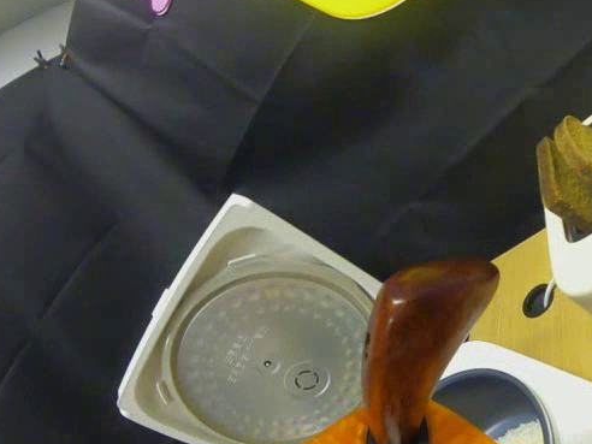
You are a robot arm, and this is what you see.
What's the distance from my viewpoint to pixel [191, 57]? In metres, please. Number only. 0.773
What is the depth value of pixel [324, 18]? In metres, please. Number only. 0.589
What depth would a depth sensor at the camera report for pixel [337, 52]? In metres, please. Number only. 0.625
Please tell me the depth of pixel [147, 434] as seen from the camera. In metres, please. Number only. 0.780
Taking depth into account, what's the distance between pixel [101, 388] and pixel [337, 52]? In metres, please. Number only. 1.006
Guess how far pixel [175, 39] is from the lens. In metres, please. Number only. 0.759
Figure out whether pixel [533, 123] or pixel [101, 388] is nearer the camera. pixel [533, 123]
